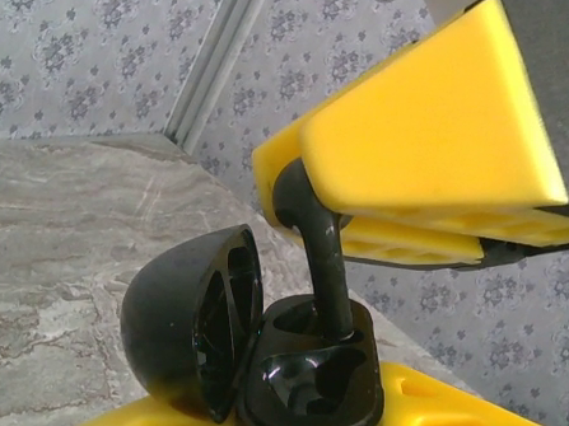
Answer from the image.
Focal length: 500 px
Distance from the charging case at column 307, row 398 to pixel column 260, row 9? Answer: 0.752 m
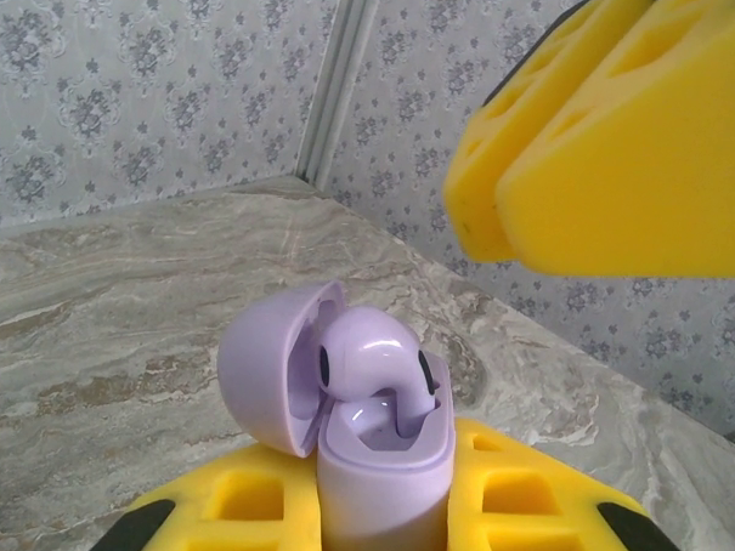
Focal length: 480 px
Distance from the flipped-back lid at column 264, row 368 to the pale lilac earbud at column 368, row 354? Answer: 0.017 m
